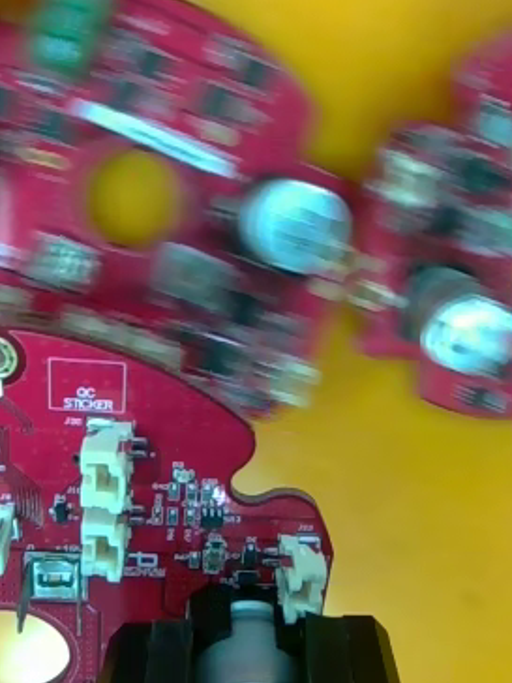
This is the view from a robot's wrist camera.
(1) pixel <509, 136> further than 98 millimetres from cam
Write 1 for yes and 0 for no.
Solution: 1
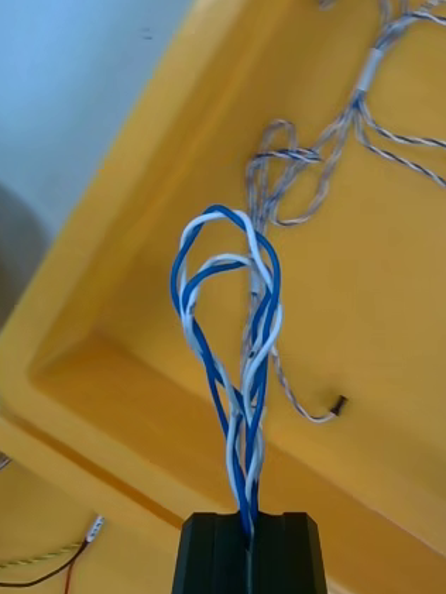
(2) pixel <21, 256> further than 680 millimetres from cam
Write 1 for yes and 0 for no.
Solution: 0
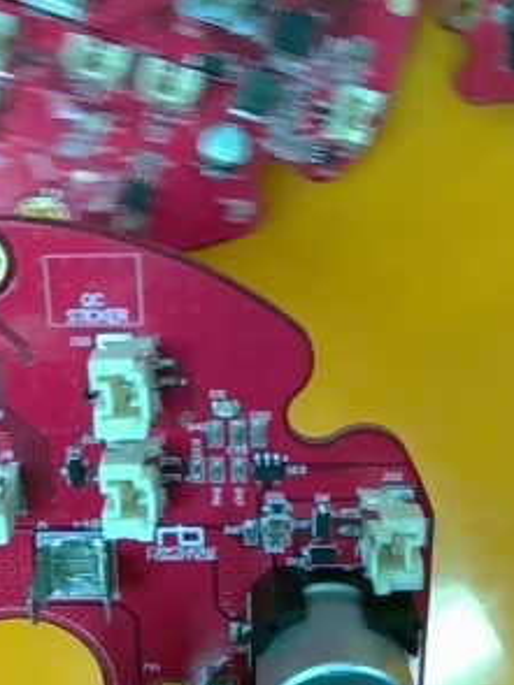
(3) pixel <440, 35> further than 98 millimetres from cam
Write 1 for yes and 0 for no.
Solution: 1
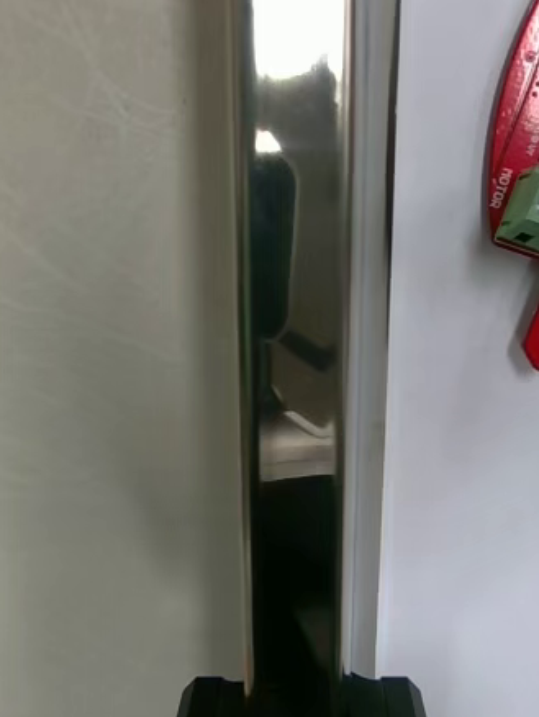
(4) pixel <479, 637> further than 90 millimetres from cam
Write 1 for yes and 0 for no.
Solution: 1
